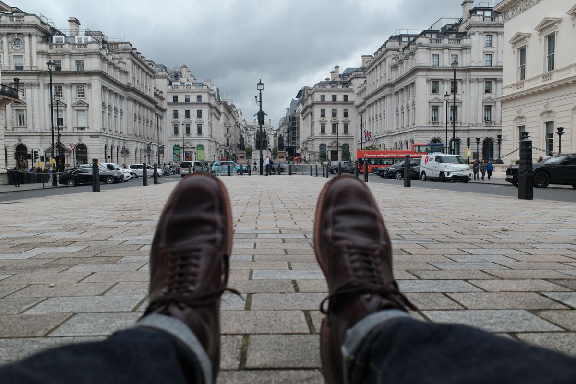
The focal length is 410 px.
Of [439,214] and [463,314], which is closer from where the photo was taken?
[463,314]

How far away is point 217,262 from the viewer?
5.23 ft

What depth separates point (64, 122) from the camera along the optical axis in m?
50.8

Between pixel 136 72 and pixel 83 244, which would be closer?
pixel 83 244

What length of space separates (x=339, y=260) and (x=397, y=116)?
64437 mm

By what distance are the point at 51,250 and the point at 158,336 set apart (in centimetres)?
366

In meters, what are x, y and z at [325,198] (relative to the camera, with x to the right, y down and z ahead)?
(0.17, 0.03, 1.91)

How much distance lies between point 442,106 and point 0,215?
181 feet

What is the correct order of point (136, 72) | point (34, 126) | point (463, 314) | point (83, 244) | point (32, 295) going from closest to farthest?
point (463, 314), point (32, 295), point (83, 244), point (34, 126), point (136, 72)

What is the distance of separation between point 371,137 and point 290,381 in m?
75.9

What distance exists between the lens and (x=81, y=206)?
31.8ft

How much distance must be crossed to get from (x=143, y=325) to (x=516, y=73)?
33768 millimetres

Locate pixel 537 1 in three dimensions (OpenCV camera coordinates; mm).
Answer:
(16204, -12368, 26906)

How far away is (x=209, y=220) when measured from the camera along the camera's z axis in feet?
5.60

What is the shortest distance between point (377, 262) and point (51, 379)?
1.11 m

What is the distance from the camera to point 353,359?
3.99 feet

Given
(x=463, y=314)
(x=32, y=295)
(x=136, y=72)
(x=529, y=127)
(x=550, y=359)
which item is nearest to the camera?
(x=550, y=359)

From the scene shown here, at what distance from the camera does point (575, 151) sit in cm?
2417

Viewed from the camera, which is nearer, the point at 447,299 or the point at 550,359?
the point at 550,359

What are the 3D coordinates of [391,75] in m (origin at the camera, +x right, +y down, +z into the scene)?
(16.19, -18.21, 64.50)

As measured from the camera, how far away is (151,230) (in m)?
5.48

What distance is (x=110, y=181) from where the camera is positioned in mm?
28438

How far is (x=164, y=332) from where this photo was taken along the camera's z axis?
116 centimetres
